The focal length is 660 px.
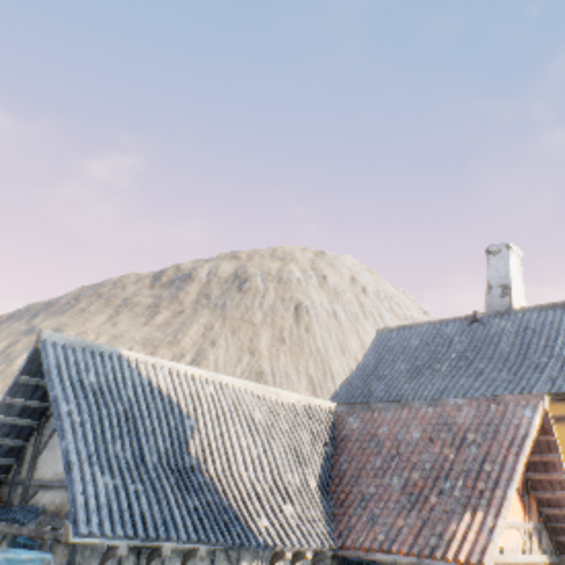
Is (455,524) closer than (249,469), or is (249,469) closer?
(455,524)

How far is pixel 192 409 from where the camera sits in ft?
43.6

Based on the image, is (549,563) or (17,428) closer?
(17,428)

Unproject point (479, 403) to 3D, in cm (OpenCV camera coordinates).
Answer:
(423, 251, 1399)

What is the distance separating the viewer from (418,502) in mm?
12571

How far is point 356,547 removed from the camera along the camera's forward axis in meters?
12.4

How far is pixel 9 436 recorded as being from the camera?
12.7 metres

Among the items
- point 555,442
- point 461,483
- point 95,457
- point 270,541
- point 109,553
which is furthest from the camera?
point 555,442

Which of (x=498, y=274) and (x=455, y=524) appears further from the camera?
(x=498, y=274)

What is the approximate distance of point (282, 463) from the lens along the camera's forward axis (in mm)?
13883

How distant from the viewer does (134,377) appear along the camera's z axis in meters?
12.8

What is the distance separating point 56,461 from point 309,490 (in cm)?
489

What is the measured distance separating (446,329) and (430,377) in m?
2.32

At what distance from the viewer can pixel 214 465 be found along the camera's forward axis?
12.5 metres

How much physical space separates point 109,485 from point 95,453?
2.30 ft

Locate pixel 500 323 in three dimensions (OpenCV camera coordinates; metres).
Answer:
(6.70, 1.20, 19.77)

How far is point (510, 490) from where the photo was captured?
38.1 ft

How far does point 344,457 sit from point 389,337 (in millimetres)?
8348

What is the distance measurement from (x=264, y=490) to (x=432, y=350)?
375 inches

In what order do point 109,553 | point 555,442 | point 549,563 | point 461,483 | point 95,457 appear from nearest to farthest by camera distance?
point 109,553 → point 95,457 → point 461,483 → point 555,442 → point 549,563

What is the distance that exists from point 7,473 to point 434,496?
25.9 feet

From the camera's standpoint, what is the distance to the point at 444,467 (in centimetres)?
1297

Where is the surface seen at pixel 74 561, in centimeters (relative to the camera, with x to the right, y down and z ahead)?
(-289, 391, 1024)
